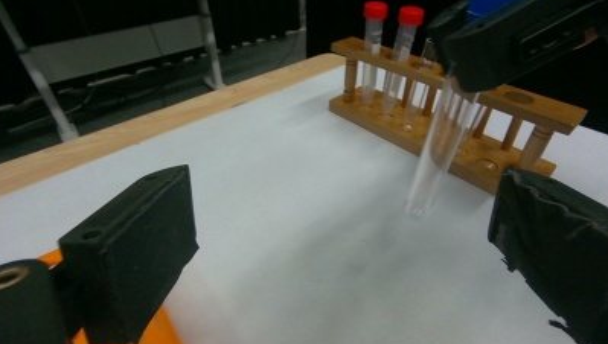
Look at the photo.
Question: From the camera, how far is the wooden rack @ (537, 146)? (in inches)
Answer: approximately 10.5in

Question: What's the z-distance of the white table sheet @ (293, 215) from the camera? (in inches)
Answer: approximately 11.2in

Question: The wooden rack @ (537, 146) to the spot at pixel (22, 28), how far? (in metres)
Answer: approximately 1.890m

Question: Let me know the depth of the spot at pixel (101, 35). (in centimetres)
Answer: approximately 141.0cm

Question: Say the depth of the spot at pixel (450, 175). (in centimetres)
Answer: approximately 31.9cm

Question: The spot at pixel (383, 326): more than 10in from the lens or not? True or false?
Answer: false

